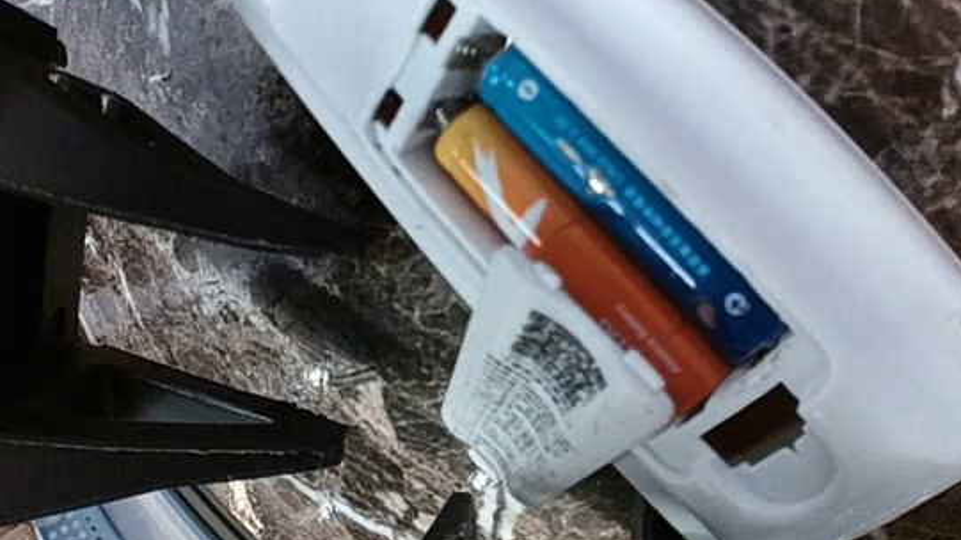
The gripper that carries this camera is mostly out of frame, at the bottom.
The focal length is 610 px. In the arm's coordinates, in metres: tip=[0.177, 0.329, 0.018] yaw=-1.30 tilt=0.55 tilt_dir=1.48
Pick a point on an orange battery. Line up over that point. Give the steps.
Orange battery: at (480, 153)
Spot straight below the gripper: (578, 488)
Gap right in the image ≈ -0.002 m
Gap up in the image ≈ 0.063 m
Image right, in the arm's axes = (cos(yaw), sin(yaw)) = (cos(-1.30), sin(-1.30)) = (0.267, -0.964)
Image up, in the arm's axes = (-sin(yaw), cos(yaw)) = (0.964, 0.267)
Move = gap right × image right + gap up × image up = -0.002 × (0.267, -0.964) + 0.063 × (0.964, 0.267) = (0.060, 0.019) m
Target = tip + move = (0.177, 0.329) + (0.060, 0.019) = (0.237, 0.348) m
Distance to move = √(0.060² + 0.019²) = 0.063 m
Lined up to begin with (within 0.02 m)? 0.063 ≥ 0.02, so no
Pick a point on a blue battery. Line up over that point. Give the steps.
Blue battery: at (606, 182)
Spot straight below the gripper: (578, 488)
Gap right in the image ≈ 0.013 m
Gap up in the image ≈ 0.061 m
Image right, in the arm's axes = (cos(yaw), sin(yaw)) = (cos(-1.30), sin(-1.30)) = (0.267, -0.964)
Image up, in the arm's axes = (-sin(yaw), cos(yaw)) = (0.964, 0.267)
Move = gap right × image right + gap up × image up = 0.013 × (0.267, -0.964) + 0.061 × (0.964, 0.267) = (0.062, 0.004) m
Target = tip + move = (0.177, 0.329) + (0.062, 0.004) = (0.239, 0.333) m
Distance to move = √(0.062² + 0.004²) = 0.062 m
Lined up to begin with (within 0.02 m)? 0.062 ≥ 0.02, so no
